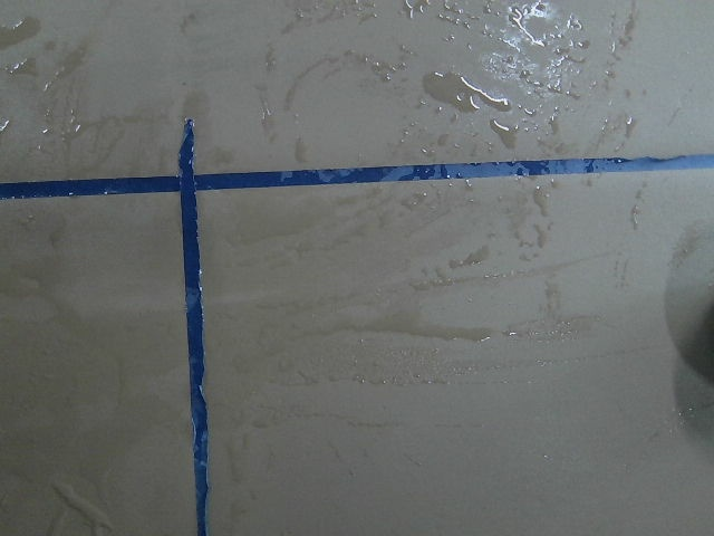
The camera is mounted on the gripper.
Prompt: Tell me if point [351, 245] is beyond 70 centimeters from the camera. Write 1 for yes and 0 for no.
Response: 0

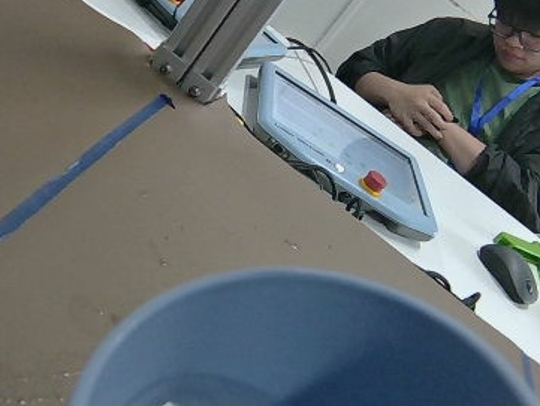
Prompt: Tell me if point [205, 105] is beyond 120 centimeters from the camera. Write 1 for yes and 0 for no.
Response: 0

